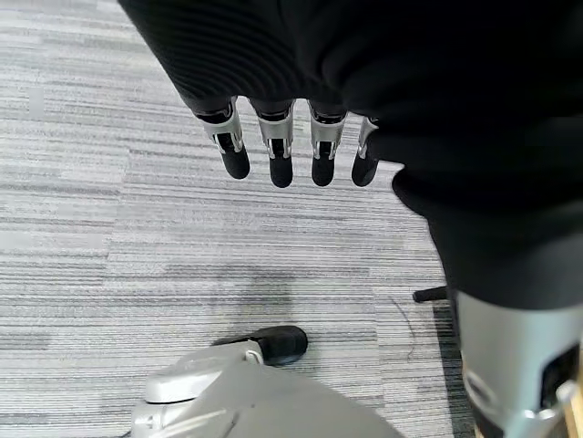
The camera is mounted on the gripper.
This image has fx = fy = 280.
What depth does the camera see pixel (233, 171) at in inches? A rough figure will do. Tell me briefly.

Roughly 7 inches from the viewpoint.

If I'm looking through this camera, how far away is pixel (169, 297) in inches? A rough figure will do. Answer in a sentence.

The depth is 21 inches.

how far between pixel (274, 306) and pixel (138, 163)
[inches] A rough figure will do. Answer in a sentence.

It's about 16 inches.

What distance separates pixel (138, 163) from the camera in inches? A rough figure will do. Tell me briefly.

Maybe 23 inches.

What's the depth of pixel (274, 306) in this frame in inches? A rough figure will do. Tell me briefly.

Maybe 22 inches.

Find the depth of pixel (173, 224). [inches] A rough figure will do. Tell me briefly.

Maybe 23 inches.

